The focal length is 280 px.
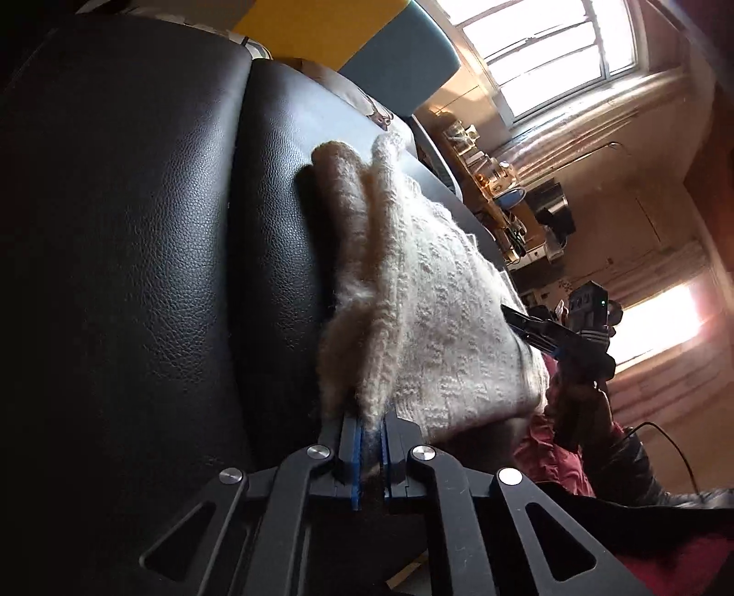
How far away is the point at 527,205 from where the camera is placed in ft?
6.39

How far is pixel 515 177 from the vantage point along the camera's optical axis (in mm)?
1388

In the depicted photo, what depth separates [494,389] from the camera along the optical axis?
22.5cm

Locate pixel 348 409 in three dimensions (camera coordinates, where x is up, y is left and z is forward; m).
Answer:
(-0.036, 0.007, 0.111)

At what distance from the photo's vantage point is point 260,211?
141 millimetres

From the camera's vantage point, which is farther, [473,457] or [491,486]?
[473,457]

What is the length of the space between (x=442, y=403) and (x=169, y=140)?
229 millimetres

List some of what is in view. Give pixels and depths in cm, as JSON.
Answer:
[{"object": "cluttered shelf", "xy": [495, 183], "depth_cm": 142.1}, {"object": "sweater", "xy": [430, 321], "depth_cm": 18.9}]

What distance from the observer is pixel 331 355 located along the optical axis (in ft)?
0.43

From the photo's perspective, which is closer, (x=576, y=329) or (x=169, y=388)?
(x=169, y=388)

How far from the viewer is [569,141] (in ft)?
3.70

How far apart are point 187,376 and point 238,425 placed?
0.088ft

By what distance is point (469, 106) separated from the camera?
1.12 meters

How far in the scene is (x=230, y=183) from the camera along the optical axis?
5.36 inches

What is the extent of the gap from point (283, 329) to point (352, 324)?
0.106 feet

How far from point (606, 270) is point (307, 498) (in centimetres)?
325.1

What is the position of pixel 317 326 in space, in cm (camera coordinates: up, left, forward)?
(-0.3, 2.4, 14.1)

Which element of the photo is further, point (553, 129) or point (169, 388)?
point (553, 129)
